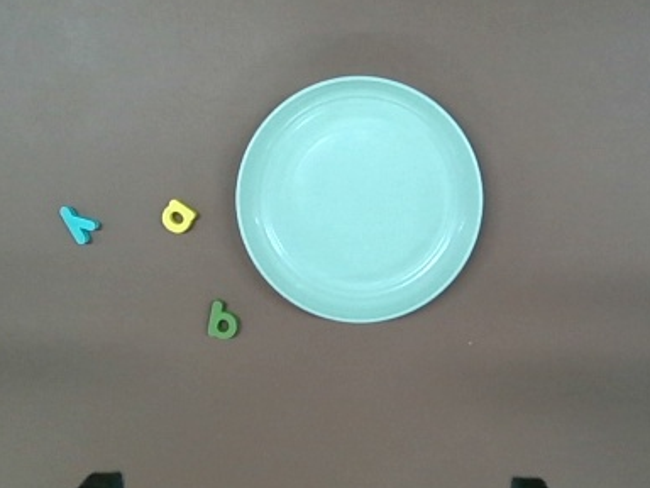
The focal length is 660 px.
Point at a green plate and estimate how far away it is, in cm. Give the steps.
Location: (359, 199)
Opposite edges: (236, 199), (484, 199)
Size in the image = 484 - 236 = 248 px
Physical size ≈ 20.1 cm
Depth = focal length · physical size / size in the image = 660 · 20.1 / 248 = 53.5 cm
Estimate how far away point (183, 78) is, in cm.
54.0
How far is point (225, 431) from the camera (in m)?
0.59
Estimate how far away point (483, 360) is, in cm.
57.3
